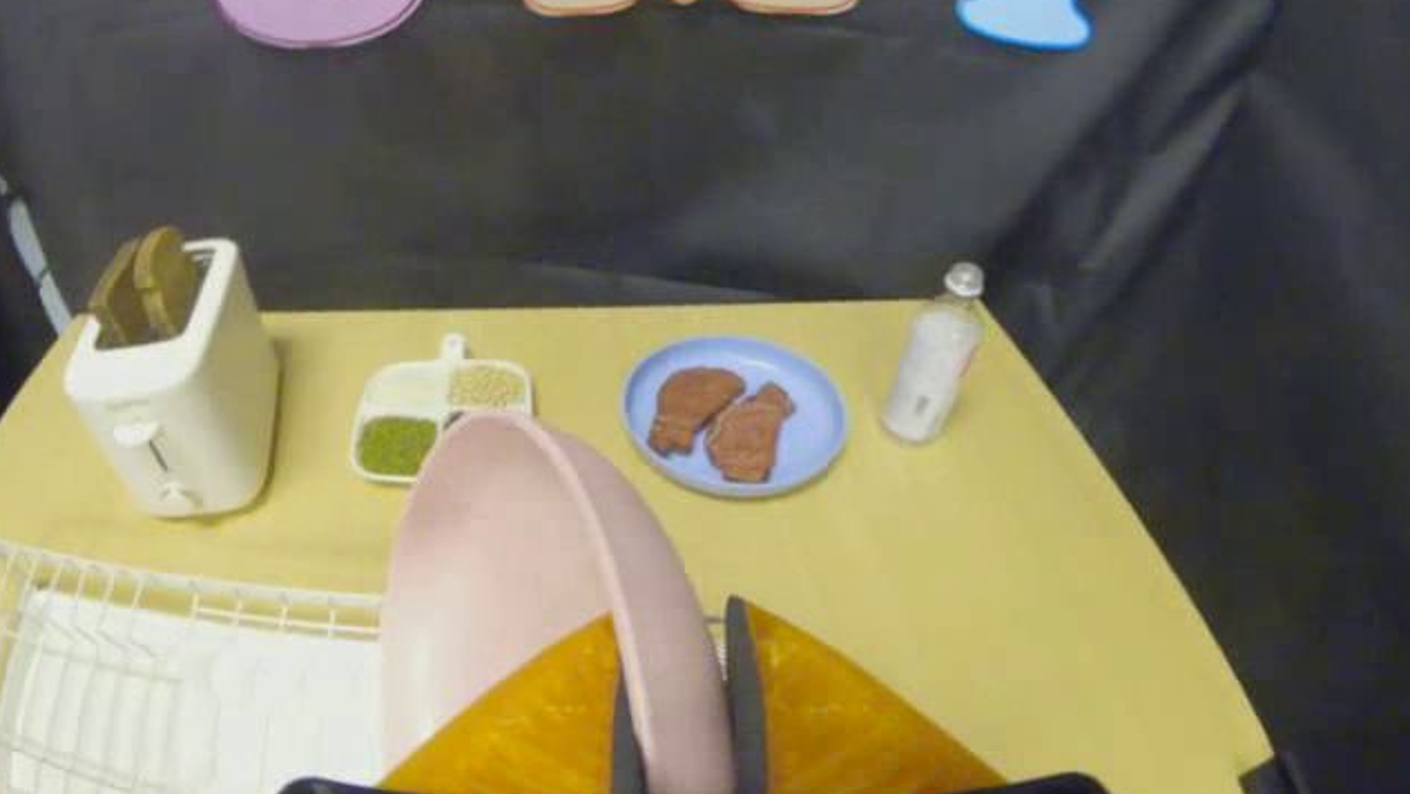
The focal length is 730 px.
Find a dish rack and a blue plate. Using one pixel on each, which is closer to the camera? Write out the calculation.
Dish rack: pixel (143, 692), depth ≈ 32.6 cm
Blue plate: pixel (808, 442), depth ≈ 61.3 cm
Comparison: 32.6 < 61.3
Closer to the camera: dish rack
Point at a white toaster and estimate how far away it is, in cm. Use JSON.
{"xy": [175, 398], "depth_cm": 41.6}
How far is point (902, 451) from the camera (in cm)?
63.4
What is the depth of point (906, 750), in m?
0.086
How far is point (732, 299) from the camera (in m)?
0.897
